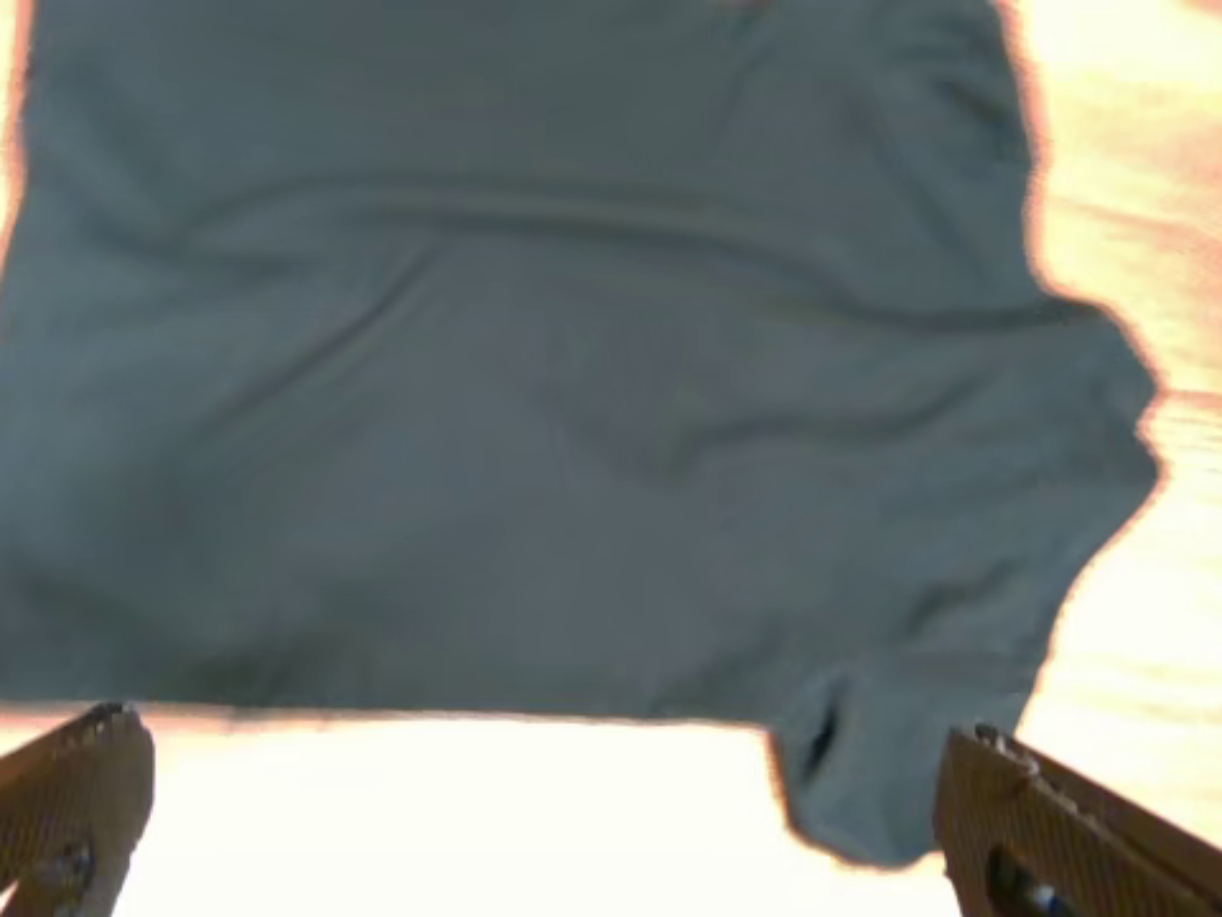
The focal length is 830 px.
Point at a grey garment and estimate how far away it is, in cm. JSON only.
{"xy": [548, 390], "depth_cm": 41.9}
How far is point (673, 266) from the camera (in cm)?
43.9
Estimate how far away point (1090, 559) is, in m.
0.486
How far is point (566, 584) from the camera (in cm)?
41.5
